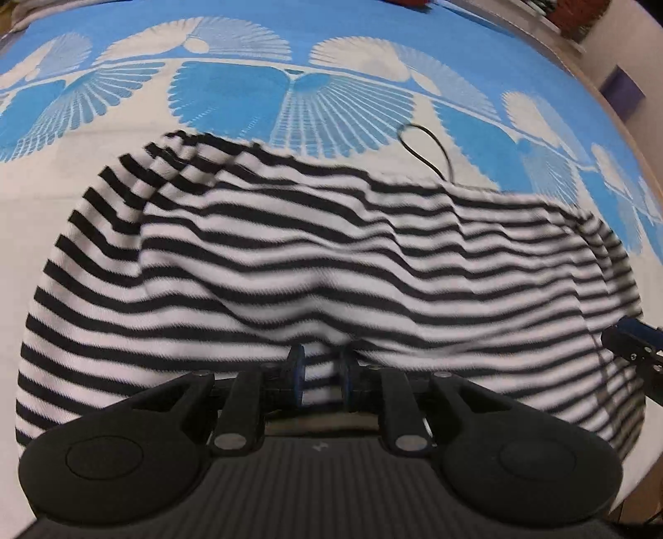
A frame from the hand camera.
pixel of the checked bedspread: No checked bedspread in this image
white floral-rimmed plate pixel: Can't see any white floral-rimmed plate
